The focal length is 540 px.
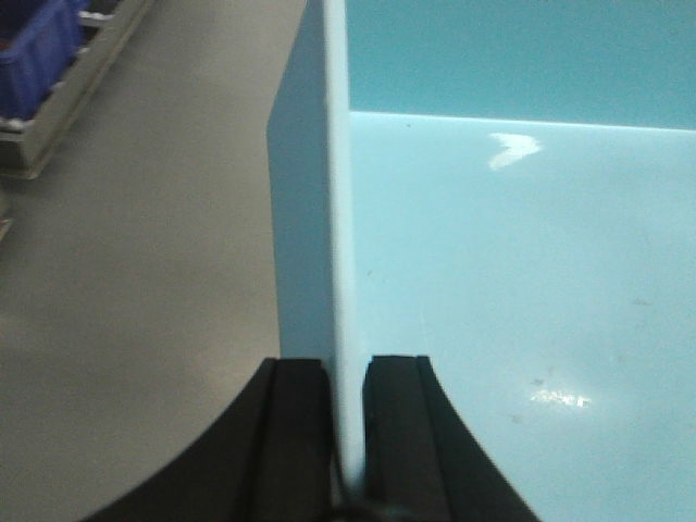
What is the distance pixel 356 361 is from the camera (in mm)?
99

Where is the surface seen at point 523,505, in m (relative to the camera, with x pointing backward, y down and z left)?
(-0.069, 0.034, -0.024)

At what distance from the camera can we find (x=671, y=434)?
19.2 centimetres

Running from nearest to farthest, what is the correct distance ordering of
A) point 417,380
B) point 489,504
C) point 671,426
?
point 489,504
point 417,380
point 671,426

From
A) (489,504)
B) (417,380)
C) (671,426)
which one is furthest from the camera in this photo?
(671,426)

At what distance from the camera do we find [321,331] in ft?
0.36

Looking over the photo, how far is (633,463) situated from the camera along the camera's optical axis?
0.18 metres

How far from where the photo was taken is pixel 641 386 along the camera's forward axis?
0.20 meters

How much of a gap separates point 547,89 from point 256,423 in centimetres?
19.6

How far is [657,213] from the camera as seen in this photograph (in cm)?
23.7

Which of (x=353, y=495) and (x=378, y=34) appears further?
(x=378, y=34)

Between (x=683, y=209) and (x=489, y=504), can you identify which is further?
(x=683, y=209)

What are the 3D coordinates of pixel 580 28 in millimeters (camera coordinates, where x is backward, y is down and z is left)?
(-210, -81, -95)

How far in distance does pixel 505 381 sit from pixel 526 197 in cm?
7.9

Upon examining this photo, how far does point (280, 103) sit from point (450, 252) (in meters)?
0.08

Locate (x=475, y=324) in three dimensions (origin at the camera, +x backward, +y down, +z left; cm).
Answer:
(-18.8, 3.1, -4.9)

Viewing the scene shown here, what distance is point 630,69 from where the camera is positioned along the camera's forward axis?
224 mm

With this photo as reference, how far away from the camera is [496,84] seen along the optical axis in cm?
22.0

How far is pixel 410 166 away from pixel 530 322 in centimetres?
7.5

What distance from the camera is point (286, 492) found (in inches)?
2.90

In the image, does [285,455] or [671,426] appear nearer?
[285,455]

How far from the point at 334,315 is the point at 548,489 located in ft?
0.36

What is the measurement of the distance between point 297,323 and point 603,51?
0.17 m
